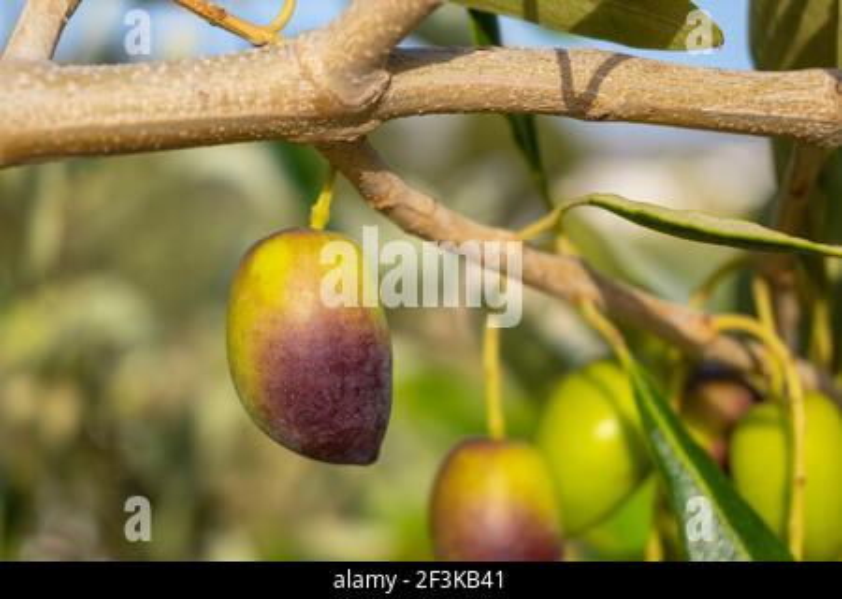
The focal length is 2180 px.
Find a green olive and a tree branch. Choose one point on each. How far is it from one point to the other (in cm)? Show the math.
Green olive: pixel (592, 444), depth ≈ 24.4 cm
Tree branch: pixel (534, 259), depth ≈ 22.6 cm
Difference across the image ≈ 2.2 cm
Depth difference = 24.4 - 22.6 = 1.8 cm
Straight-line distance = sqrt(difference across the image^2 + depth difference^2) = sqrt(2.2^2 + 1.8^2) = 2.8 cm
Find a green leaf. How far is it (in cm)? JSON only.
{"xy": [700, 489], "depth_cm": 22.5}
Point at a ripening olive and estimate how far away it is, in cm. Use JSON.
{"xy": [309, 350], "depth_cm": 19.6}
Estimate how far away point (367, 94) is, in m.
0.180
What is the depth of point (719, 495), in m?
0.225
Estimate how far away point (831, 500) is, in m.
0.236
